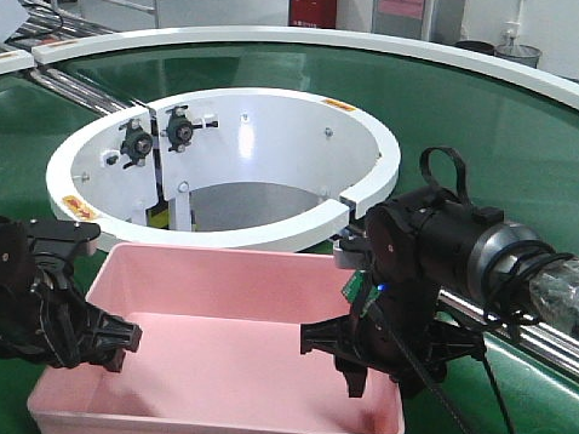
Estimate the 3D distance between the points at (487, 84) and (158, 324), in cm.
115.2
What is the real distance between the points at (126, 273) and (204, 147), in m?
0.677
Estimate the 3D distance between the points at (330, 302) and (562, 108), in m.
0.954
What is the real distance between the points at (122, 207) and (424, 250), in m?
0.959
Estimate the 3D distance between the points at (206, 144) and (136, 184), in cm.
19.6
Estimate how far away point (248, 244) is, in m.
0.835
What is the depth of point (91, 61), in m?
1.717
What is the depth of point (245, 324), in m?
0.738
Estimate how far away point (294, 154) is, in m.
1.383
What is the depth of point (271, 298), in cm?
72.5
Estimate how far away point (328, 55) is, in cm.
180.5
